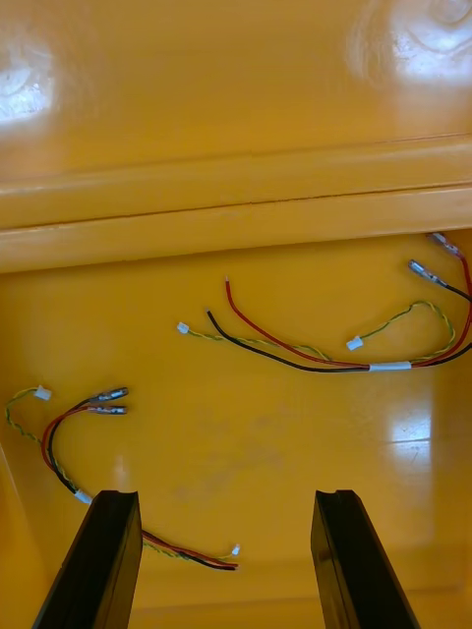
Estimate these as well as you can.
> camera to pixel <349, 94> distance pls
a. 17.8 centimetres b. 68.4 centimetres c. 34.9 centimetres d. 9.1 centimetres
a.
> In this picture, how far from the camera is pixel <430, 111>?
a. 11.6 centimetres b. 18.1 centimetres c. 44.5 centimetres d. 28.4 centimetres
b.
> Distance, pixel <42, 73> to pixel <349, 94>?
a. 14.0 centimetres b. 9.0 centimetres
a.
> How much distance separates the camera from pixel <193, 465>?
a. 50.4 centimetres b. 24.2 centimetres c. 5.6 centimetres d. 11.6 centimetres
b.
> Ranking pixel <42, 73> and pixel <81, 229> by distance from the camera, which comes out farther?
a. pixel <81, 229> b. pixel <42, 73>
b.
